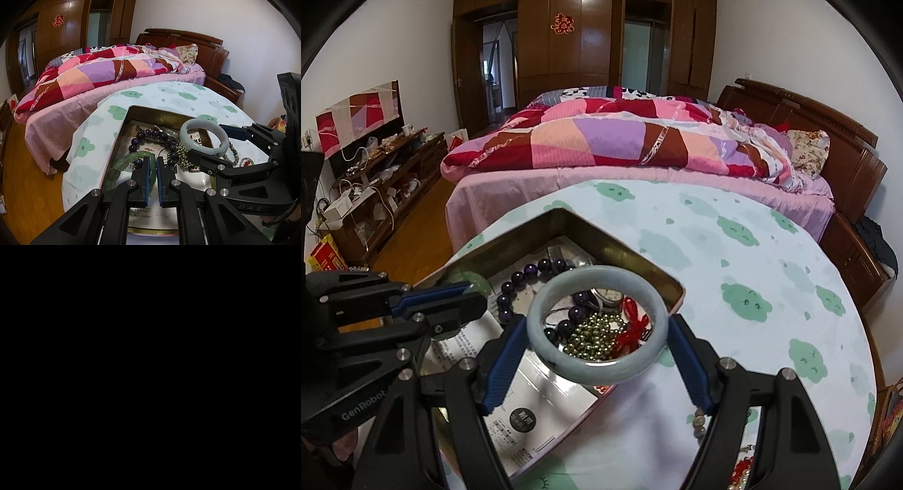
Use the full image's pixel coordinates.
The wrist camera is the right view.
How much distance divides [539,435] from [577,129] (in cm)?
80.6

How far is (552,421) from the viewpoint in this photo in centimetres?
12.5

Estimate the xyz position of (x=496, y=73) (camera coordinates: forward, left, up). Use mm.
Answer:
(2926, 1796, 3361)

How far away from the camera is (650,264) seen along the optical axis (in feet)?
0.588

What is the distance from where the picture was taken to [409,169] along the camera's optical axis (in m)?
1.334

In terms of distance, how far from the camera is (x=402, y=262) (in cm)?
98.8

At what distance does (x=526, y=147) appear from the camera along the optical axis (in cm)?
68.6

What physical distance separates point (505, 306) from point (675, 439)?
0.169 metres

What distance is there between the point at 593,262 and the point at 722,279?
142 millimetres

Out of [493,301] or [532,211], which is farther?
[532,211]

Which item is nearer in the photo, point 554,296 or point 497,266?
point 554,296

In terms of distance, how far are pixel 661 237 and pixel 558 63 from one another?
10.104 feet

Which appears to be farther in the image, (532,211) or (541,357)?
(532,211)

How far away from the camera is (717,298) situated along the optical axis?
0.205 meters

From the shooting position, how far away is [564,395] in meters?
0.139

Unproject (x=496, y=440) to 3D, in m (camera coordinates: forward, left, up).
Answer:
(0.108, 0.066, -0.122)

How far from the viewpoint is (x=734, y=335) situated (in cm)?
17.6

